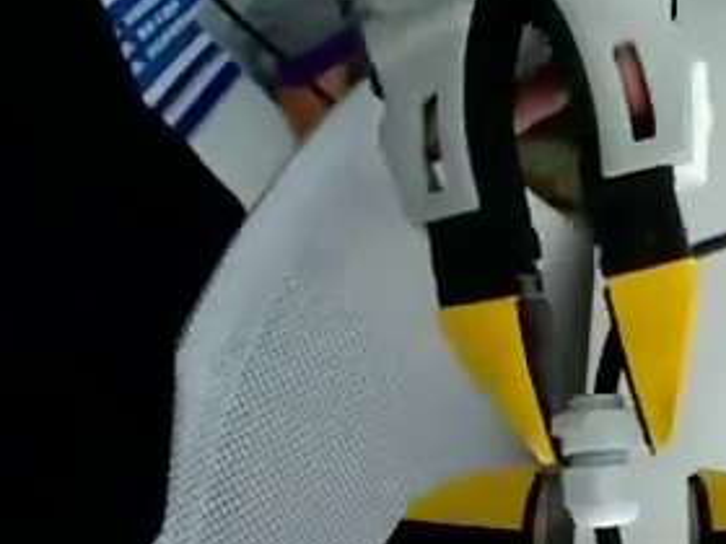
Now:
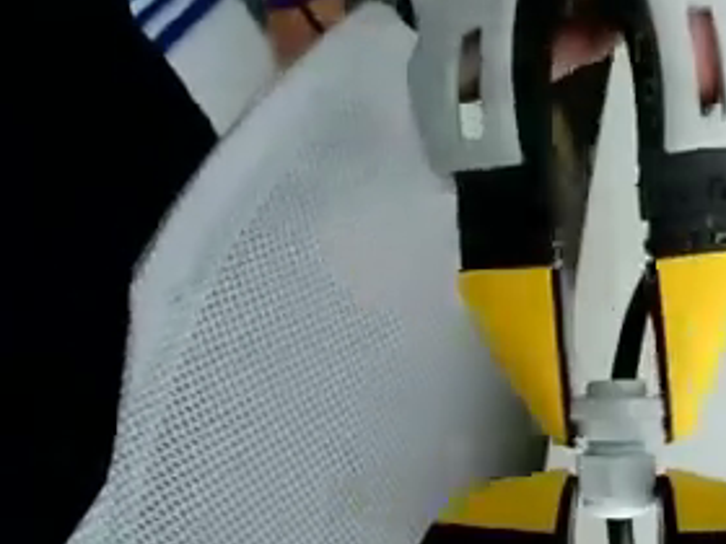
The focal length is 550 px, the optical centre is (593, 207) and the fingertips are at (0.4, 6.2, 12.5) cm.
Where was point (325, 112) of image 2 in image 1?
[340, 181]
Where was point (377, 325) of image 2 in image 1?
[411, 371]
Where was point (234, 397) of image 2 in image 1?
[279, 448]
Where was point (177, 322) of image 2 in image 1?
[221, 386]
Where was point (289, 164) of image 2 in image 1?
[312, 232]
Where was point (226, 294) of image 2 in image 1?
[265, 357]
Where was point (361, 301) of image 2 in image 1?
[393, 351]
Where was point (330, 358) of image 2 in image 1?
[371, 406]
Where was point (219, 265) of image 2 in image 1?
[256, 331]
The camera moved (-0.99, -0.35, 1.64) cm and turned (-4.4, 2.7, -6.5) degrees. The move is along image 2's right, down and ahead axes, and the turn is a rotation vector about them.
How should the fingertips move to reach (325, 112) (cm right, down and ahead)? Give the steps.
Match in image 1: (340, 181)
Lens distortion: too large to triangulate
Depth by eye ≈ 24.4 cm
Right of the camera ≈ -13.1 cm
Down from the camera ≈ -4.7 cm
From the fingertips = (right, down, depth) − fingertips = (-13.1, -4.7, 24.4) − (0.4, 6.2, 12.5) = (-13.5, -10.9, 11.9) cm
If I closed now, would that point be between the fingertips? no
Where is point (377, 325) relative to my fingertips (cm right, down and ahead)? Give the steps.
Match in image 1: (411, 371)
Lens distortion: too large to triangulate
Depth by eye ≈ 24.5 cm
Right of the camera ≈ -10.4 cm
Down from the camera ≈ 5.6 cm
From the fingertips = (right, down, depth) − fingertips = (-10.4, 5.6, 24.5) − (0.4, 6.2, 12.5) = (-10.8, -0.6, 12.0) cm
If I closed now, would that point be between the fingertips? no
